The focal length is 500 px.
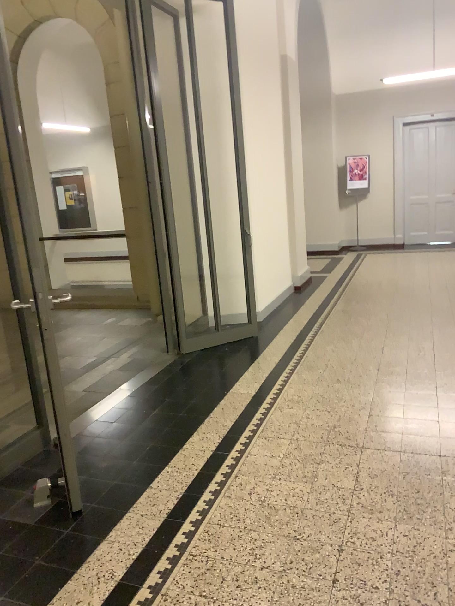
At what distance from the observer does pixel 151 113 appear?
4180mm

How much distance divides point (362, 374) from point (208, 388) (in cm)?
117

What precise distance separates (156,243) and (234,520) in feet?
8.94

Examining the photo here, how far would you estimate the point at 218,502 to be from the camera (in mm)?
2420

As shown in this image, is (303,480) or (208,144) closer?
(303,480)

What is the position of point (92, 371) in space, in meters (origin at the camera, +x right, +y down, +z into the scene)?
(-1.14, 0.64, 4.27)

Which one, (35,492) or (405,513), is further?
(35,492)

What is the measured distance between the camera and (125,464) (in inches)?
111

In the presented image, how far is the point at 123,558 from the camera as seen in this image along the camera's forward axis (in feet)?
6.88

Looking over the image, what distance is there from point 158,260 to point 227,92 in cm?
163

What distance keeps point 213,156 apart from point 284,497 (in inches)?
123

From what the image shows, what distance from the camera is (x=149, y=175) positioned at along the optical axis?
4301 millimetres

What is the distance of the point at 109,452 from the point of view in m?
2.95

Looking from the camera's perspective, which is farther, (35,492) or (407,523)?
(35,492)

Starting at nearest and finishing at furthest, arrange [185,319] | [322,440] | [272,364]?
[322,440] < [272,364] < [185,319]

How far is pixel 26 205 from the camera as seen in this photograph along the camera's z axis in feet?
9.71

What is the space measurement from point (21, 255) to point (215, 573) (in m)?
1.99

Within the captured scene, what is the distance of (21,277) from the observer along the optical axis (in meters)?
2.95

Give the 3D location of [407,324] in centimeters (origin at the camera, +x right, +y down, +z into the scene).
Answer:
(175, 27, 487)

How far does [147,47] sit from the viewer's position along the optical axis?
4074 millimetres

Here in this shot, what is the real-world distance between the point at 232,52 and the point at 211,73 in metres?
0.28

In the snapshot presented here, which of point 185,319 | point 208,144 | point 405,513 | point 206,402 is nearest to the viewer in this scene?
point 405,513

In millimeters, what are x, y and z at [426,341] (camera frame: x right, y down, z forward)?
(1734, 386, 4367)
